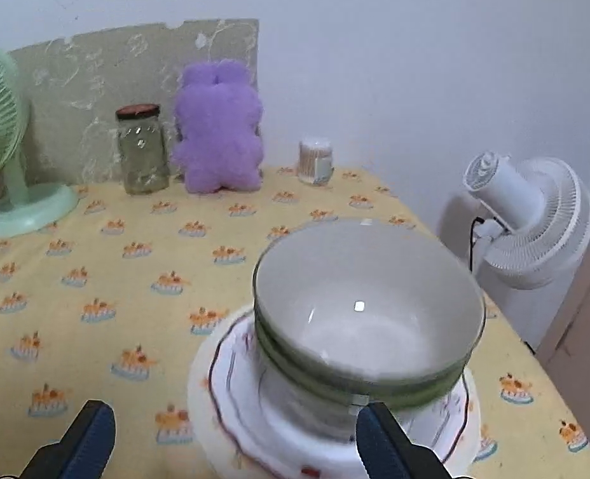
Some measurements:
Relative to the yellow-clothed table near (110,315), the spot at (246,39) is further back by twenty-six centimetres.
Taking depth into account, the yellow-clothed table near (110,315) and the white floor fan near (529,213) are seventy-two centimetres apart.
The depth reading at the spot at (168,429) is twenty-five centimetres.
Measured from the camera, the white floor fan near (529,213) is sixty-six centimetres away.
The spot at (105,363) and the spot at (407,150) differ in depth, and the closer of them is the spot at (105,363).
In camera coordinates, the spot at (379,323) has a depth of twenty-four centimetres.
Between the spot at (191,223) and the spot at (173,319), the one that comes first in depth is the spot at (173,319).
